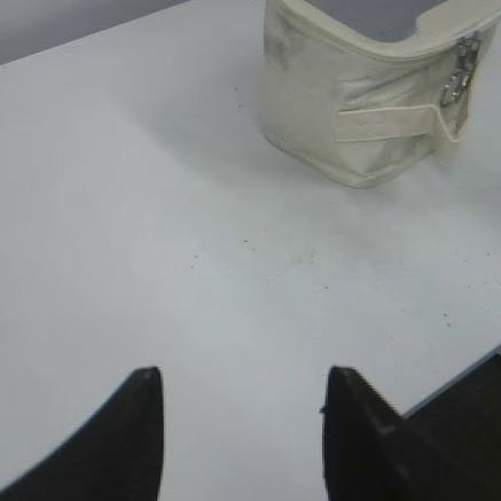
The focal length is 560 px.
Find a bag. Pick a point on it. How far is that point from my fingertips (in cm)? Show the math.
Where the fingertips would meet: at (242, 422), depth ≈ 12.0 cm
Bag: at (368, 77), depth ≈ 38.8 cm
Ahead = object depth - fingertip depth = 38.8 - 12.0 = 26.8 cm
Right of the fingertips ≈ 9.3 cm
Down from the fingertips ≈ -15.8 cm
Total distance = √(ahead² + right² + down²) = √(26.8² + 9.3² + (-15.8)²) = 32.5 cm
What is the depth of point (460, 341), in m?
0.402
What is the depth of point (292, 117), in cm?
47.2
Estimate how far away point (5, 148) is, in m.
0.547
